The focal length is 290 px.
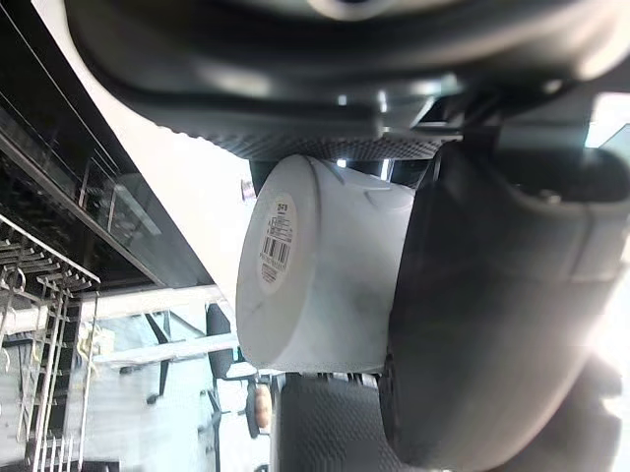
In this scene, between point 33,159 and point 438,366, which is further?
point 33,159

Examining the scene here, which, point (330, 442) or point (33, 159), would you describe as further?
point (33, 159)

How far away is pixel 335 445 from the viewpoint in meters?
0.084

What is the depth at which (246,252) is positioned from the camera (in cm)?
9.6

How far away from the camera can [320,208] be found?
0.067 meters

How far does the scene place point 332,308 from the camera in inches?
2.60

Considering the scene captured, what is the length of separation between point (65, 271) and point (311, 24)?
0.667m

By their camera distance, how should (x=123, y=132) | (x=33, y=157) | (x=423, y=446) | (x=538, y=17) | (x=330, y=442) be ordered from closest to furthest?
(x=538, y=17) → (x=423, y=446) → (x=330, y=442) → (x=123, y=132) → (x=33, y=157)

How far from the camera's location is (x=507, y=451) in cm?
5.6

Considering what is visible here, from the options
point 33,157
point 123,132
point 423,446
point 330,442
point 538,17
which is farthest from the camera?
point 33,157

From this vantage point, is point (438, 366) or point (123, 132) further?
point (123, 132)

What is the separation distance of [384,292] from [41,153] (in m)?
0.411

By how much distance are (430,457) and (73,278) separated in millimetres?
687

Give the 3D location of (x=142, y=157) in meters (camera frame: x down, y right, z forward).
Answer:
(-0.090, -0.181, 0.286)

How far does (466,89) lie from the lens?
49 mm

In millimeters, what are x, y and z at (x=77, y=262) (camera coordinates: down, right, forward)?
(20, -434, 507)

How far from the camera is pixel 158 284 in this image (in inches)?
25.46

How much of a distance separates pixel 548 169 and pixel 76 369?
717 millimetres

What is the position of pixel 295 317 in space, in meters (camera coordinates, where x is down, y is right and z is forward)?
(0.015, -0.007, 0.066)

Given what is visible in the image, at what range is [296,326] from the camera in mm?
65

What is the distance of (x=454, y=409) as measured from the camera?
0.055 metres

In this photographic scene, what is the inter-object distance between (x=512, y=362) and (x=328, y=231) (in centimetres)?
4.2

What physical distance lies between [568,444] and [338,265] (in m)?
0.057
